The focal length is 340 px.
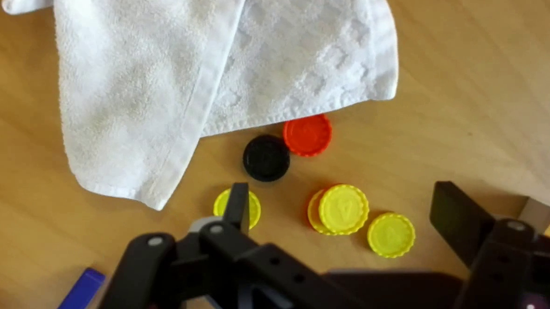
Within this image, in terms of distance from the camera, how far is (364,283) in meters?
0.091

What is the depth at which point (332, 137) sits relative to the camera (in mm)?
227

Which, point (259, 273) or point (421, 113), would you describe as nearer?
point (259, 273)

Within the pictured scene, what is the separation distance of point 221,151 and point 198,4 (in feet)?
0.300

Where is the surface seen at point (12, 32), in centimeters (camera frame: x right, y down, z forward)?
(-17.1, -7.9, 22.4)

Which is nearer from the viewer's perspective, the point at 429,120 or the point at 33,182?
the point at 429,120

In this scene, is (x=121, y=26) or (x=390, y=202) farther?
(x=390, y=202)

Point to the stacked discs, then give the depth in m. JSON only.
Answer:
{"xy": [344, 208], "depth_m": 0.215}

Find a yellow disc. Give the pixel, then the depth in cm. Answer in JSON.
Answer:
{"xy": [391, 235], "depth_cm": 23.3}

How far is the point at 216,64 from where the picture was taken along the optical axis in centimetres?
20.7

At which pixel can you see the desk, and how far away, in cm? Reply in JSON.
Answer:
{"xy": [454, 121], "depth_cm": 22.1}

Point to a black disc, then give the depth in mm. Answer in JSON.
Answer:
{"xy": [266, 158], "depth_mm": 227}

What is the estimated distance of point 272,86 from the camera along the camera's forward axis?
21.3 cm

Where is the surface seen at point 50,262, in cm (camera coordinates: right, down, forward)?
(-16.5, 8.0, 25.4)

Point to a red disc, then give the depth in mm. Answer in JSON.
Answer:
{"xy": [307, 136], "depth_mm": 223}

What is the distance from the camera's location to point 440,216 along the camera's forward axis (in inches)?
5.98

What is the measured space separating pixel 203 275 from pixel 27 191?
0.201m

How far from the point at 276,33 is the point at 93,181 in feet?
0.480

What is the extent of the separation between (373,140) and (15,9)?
0.737ft

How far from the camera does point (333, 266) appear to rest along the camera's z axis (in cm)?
24.5

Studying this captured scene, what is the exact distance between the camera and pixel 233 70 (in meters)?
0.217

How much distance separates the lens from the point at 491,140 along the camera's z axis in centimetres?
22.2
